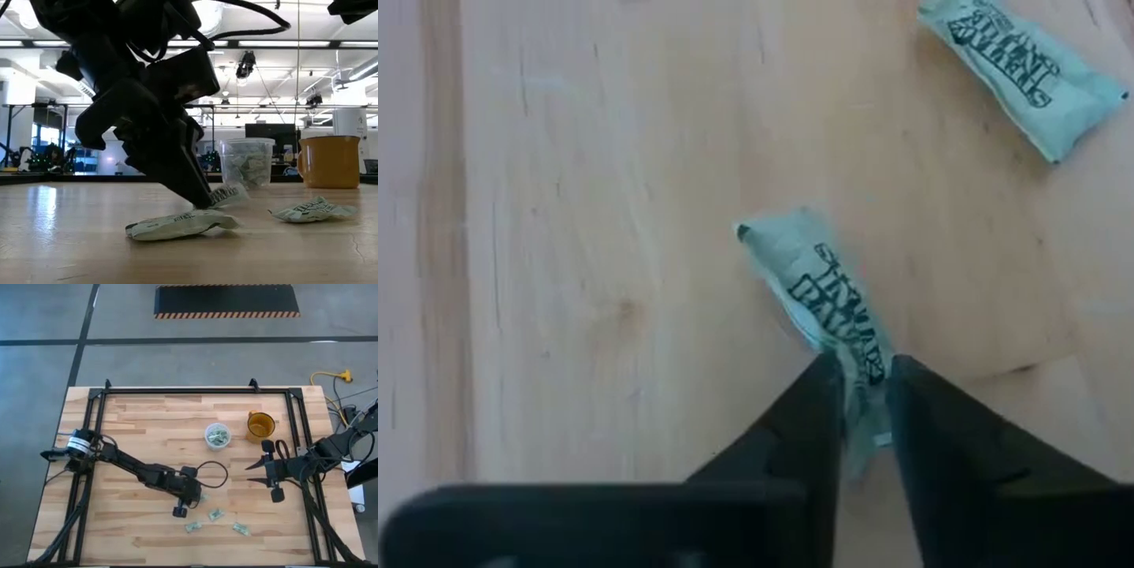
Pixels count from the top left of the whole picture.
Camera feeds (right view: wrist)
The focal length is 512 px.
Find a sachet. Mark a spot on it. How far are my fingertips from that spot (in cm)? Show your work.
Where the fingertips would meet: at (867, 378), depth: about 11.0 cm
Sachet: at (824, 300), depth: about 10.1 cm
Forward = object depth - fingertip depth = 10.1 - 11.0 = -0.9 cm
Right of the fingertips: about -0.9 cm
Down from the fingertips: about -1.7 cm
Straight-line distance = sqrt(forward^2 + right^2 + down^2) = sqrt((-0.9)^2 + (-0.9)^2 + (-1.7)^2) = 2.1 cm
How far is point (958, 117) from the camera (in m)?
0.13
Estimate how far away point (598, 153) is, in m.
0.13
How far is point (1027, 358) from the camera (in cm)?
11.3
